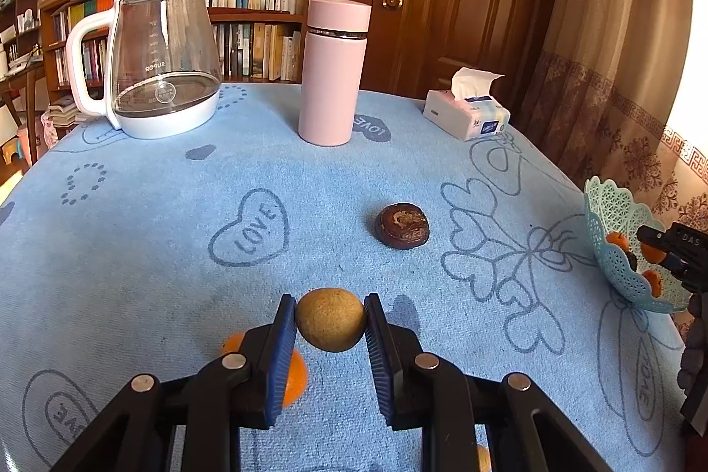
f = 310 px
### If a loop walks image rows from top to bottom, which of the dark brown fruit @ x=402, y=225 or the tan round fruit @ x=330, y=319 does it hit last?
the tan round fruit

### Which side of the tissue pack, left or right from the camera's view, is nearer to the pink flask for a hand to reach in?
left

### Imagine walking toward the camera from a point far beyond both objects along its line of sight. Which would you reach first, the tissue pack or the tan round fruit @ x=330, y=319?
the tissue pack

### If a robot that mixes up left and right were told to grab the one on the left in this view, which of the tissue pack or the tan round fruit @ x=330, y=319 would it grab?
the tissue pack

### Does a band rising from the image's bottom edge touch the pink flask before it touches the tan round fruit @ x=330, y=319?
no

### Is it correct to say that the pink flask sits farther from the camera than the tan round fruit @ x=330, y=319?
yes

